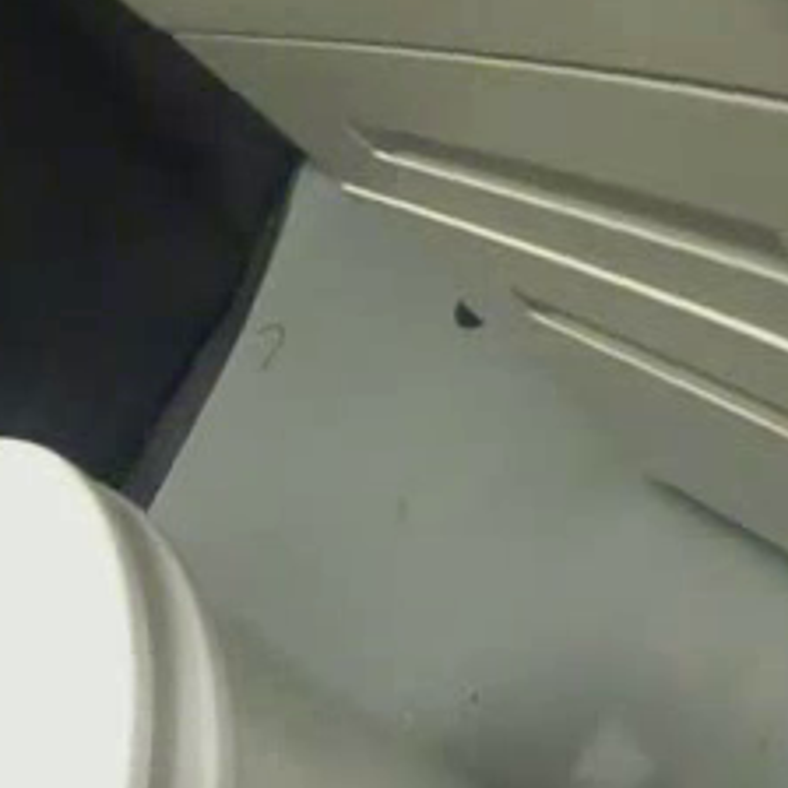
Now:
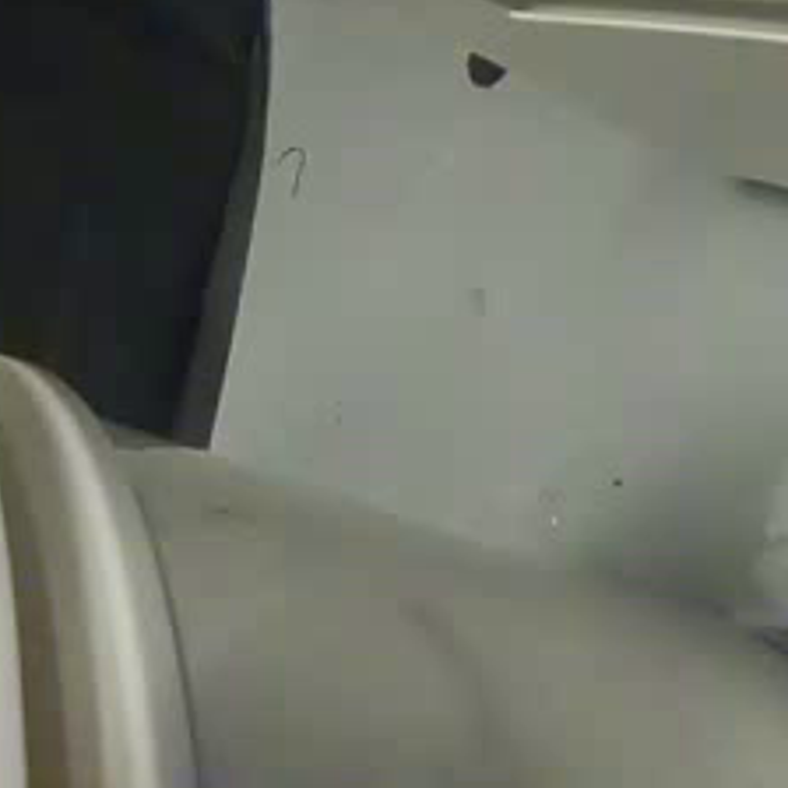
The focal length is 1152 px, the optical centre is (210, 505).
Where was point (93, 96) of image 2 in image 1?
[123, 222]
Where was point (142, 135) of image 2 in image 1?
[152, 269]
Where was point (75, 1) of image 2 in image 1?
[142, 131]
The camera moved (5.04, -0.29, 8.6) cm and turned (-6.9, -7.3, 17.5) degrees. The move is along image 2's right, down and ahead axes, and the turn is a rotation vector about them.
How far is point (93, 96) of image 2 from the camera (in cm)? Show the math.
Match in image 1: (123, 222)
Lens distortion: too large to triangulate
Estimated depth ≈ 108.0 cm
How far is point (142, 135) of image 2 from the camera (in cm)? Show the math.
Match in image 1: (152, 269)
Lens distortion: too large to triangulate
Estimated depth ≈ 111.6 cm
